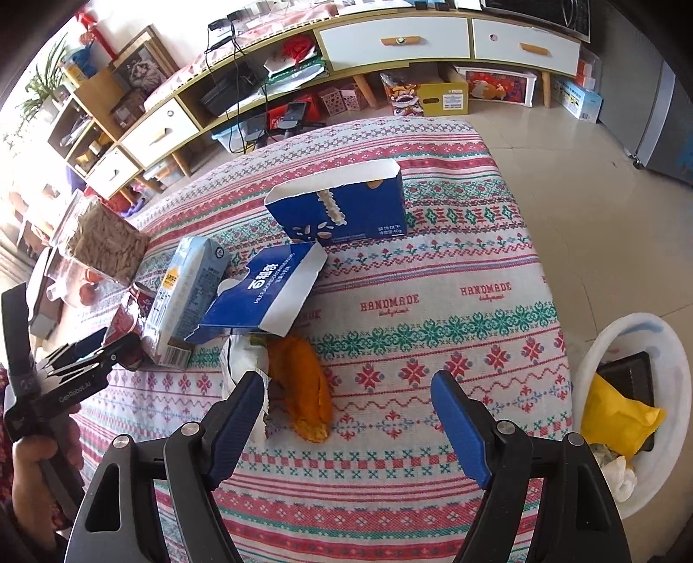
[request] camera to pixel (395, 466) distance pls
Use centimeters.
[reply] It's roughly 14.0 centimeters from the lens.
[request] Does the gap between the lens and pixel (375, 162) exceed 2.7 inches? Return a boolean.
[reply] true
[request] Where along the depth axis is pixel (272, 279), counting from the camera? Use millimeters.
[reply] Pixel (272, 279) sits about 151 millimeters away.
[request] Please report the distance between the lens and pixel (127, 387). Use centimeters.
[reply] Looks like 21.6 centimeters.
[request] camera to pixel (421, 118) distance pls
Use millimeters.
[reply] Roughly 254 millimeters from the viewpoint.
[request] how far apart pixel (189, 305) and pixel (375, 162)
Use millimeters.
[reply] The distance is about 184 millimeters.
